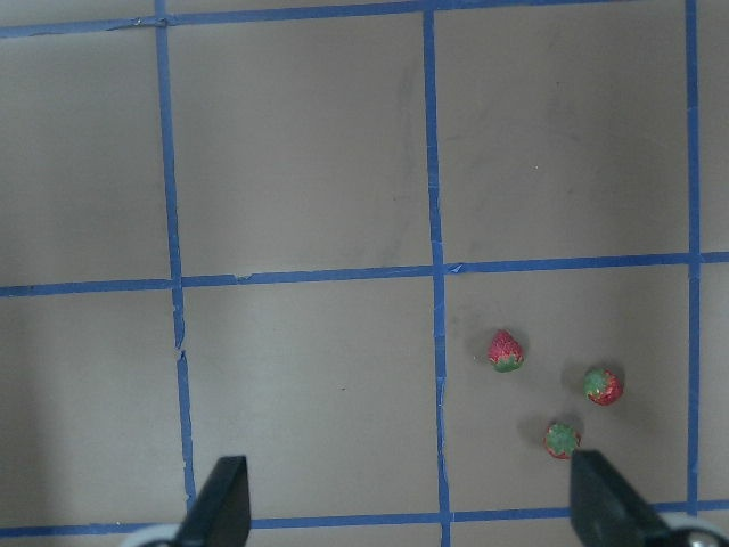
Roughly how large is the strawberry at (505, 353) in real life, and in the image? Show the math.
Actual size ~ 3.3 cm
Opposite edges: (494, 337), (515, 368)
Apparent size = sqrt((515 - 494)**2 + (368 - 337)**2) = 37 px
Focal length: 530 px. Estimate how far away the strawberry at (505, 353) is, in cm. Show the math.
Distance from the camera = focal length * actual size / apparent size = 530 * 3.3 / 37 = 47.3 cm
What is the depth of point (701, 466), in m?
0.498
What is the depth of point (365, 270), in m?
0.489
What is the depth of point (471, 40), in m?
0.472
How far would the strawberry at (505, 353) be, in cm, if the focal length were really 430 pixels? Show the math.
Distance from the camera = focal length * actual size / apparent size = 430 * 3.3 / 37 = 38.4 cm
